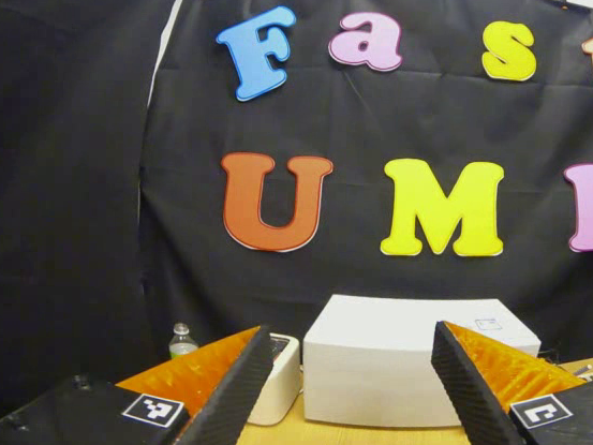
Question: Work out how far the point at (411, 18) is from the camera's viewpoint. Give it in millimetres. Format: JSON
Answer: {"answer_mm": 832}

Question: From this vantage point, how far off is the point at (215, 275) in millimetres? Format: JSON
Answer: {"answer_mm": 924}

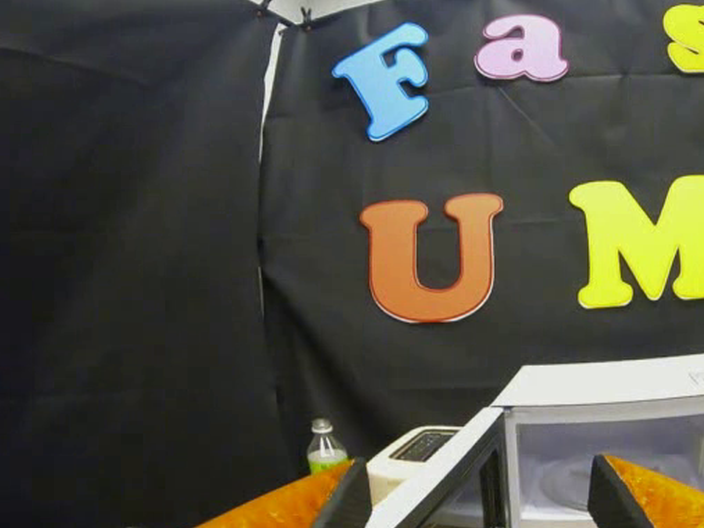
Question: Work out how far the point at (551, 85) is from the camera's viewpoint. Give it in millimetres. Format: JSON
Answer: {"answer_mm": 842}

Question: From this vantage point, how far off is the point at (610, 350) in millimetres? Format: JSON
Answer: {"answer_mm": 711}

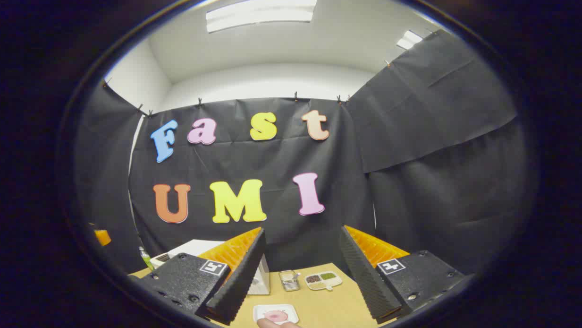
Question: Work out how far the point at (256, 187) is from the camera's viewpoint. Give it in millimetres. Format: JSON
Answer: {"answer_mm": 859}

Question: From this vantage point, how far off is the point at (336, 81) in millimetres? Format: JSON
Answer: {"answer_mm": 1365}

